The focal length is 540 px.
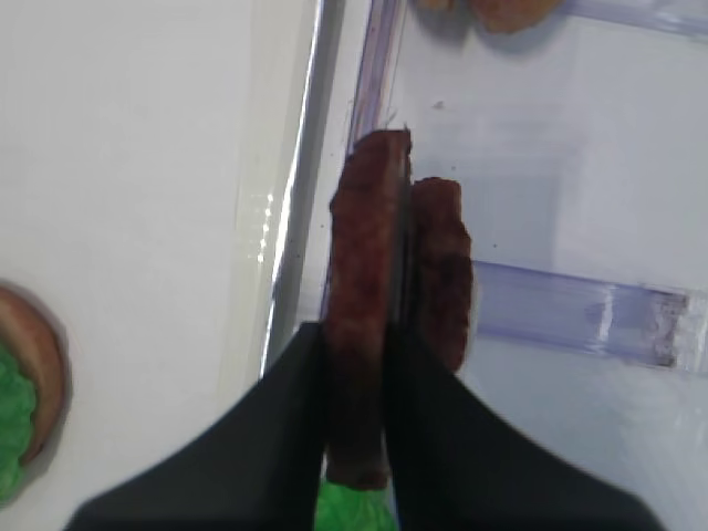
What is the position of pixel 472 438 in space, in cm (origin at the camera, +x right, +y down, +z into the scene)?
(1.6, 2.6, 7.4)

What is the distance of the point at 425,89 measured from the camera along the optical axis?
239mm

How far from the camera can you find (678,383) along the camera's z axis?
255mm

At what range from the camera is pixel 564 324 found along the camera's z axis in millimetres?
251

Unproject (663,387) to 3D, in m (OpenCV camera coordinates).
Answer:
(0.143, 0.065, 0.255)

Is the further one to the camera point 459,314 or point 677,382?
point 677,382

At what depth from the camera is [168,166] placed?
239 mm

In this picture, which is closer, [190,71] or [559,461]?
[559,461]

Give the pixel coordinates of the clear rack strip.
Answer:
[576, 309]

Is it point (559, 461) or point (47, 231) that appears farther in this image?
point (47, 231)

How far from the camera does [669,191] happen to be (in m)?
0.246

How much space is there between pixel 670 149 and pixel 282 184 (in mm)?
174

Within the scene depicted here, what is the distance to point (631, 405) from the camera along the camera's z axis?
255 millimetres

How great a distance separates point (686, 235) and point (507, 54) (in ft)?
0.379

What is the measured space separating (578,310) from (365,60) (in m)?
0.149

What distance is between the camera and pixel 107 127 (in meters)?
0.236

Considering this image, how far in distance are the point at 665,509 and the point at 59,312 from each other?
298 mm

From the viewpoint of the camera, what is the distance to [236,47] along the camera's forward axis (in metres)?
0.235
